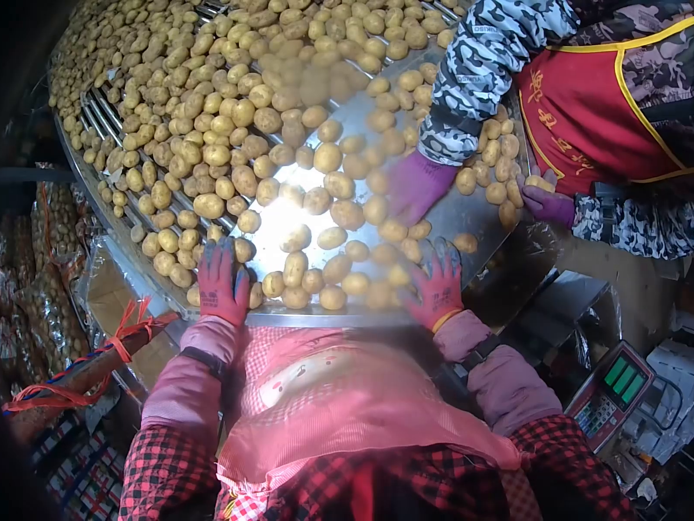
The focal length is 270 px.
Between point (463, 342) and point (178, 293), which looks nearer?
point (463, 342)

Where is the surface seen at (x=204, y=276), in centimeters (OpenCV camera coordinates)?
(-25.8, 2.7, 43.4)

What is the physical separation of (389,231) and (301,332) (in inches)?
10.23

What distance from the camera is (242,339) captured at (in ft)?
1.505

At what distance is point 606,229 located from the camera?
30.4 centimetres

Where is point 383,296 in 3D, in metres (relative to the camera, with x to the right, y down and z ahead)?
(0.068, 0.067, 0.489)

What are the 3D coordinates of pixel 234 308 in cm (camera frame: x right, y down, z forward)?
(-19.6, 7.9, 42.9)

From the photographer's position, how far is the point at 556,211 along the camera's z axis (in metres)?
0.375

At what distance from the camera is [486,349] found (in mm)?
363

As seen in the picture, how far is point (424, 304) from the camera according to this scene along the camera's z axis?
0.441 meters

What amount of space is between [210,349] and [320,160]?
1.164 ft

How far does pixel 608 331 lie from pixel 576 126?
1097mm

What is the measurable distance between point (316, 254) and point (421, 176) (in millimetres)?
236

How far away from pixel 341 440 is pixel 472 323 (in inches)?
13.17

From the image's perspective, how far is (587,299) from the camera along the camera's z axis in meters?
0.688

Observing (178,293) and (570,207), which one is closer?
(570,207)

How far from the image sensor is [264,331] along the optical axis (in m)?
0.494

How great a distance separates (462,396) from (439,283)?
0.645 ft

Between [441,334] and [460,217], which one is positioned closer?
[441,334]

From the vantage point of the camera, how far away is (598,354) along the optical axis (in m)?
0.784

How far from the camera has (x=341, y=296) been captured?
490 millimetres
